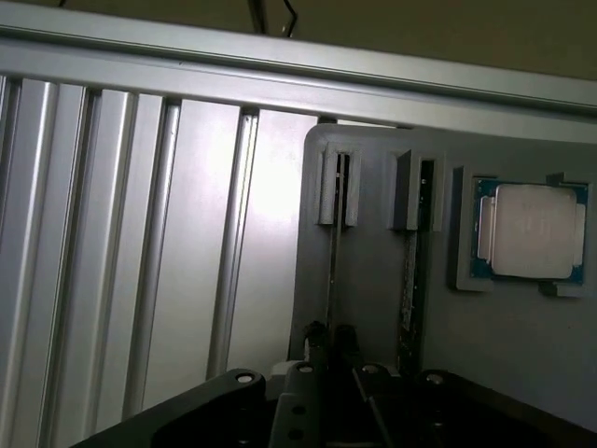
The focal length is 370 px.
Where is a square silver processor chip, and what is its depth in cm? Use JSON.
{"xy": [532, 224], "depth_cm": 17.2}
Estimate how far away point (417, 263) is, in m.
0.176
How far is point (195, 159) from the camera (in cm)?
18.8
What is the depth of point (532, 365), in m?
0.183
